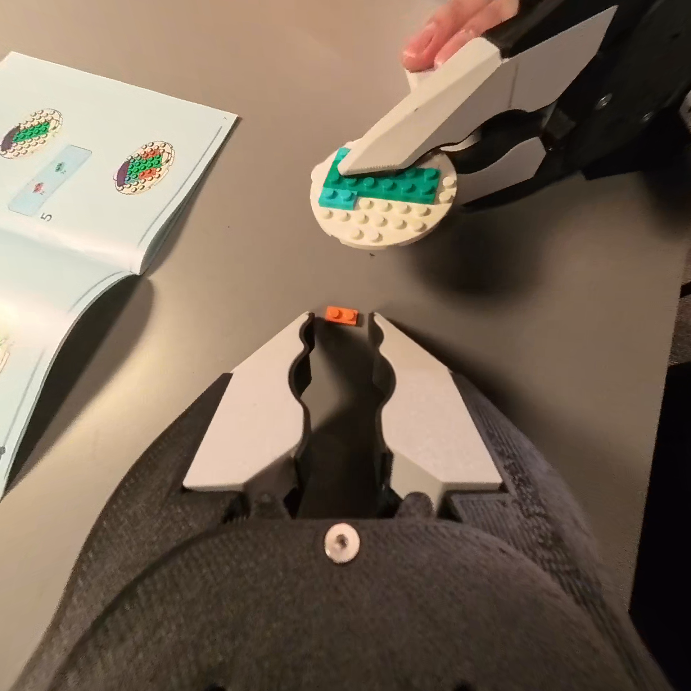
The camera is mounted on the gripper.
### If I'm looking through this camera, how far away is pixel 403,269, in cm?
Somewhere near 16.5 centimetres.

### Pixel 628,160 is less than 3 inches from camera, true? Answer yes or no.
no

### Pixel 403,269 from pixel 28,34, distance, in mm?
It's about 323 millimetres.

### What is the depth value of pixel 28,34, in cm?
It's 21.0 centimetres away.

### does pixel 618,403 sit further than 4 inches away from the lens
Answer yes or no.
yes

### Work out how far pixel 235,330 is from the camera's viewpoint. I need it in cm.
15.3 centimetres or so.

